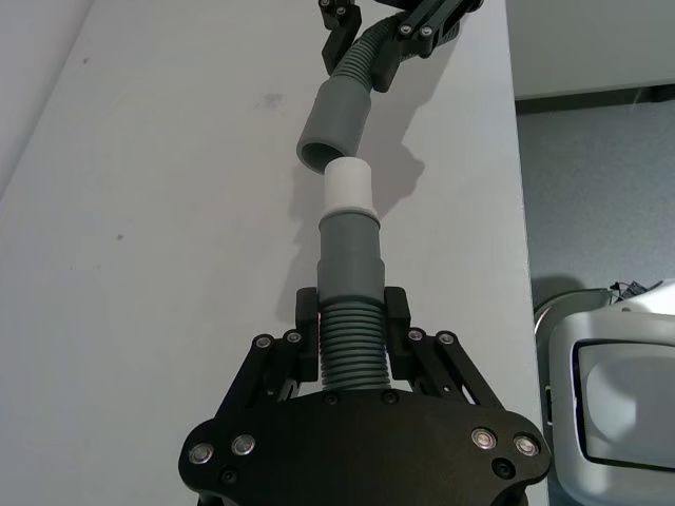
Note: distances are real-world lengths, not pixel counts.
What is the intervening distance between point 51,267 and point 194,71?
0.244m

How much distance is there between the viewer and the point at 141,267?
0.308m

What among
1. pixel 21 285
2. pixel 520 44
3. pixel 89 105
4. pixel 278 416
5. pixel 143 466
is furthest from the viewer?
pixel 520 44

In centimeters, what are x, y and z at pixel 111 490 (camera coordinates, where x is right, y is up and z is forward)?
(-12.6, -13.2, 23.0)

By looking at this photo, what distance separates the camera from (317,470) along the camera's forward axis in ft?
0.305

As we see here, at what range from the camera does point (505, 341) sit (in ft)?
0.809

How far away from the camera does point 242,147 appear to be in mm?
364

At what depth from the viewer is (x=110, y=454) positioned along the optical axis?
0.240 m

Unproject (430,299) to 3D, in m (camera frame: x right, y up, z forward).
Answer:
(0.061, -0.029, 0.267)

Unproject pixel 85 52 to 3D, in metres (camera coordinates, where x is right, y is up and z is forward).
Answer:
(-0.293, 0.237, 0.481)

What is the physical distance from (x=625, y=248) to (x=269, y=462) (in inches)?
48.43

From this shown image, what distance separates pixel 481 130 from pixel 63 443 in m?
0.367

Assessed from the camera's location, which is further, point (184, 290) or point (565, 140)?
point (565, 140)

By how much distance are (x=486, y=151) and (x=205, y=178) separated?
231 mm

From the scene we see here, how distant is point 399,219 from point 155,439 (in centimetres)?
21.1

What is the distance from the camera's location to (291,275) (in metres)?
0.289

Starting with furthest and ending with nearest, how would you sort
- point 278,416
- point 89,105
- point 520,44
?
point 520,44 → point 89,105 → point 278,416

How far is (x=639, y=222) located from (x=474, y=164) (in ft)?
3.406

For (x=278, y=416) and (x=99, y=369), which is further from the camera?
(x=99, y=369)

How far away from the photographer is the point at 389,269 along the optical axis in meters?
0.282

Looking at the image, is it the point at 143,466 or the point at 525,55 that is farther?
the point at 525,55

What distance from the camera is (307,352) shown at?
148mm

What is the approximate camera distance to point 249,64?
1.401 ft
